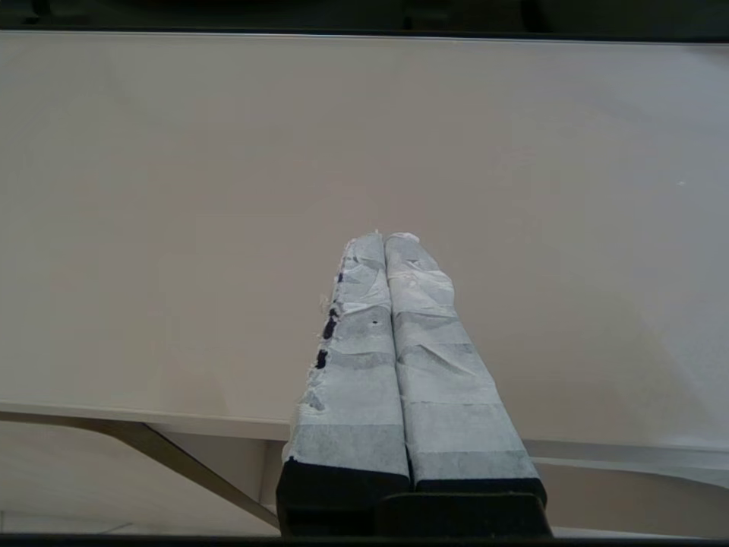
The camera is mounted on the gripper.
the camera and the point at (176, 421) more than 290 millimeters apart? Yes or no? No
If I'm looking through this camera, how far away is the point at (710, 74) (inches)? 13.5 inches
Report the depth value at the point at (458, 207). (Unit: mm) 281 millimeters
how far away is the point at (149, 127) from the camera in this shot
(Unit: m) 0.313 meters
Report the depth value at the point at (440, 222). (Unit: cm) 27.5 centimeters
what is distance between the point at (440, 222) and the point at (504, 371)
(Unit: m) 0.088 meters
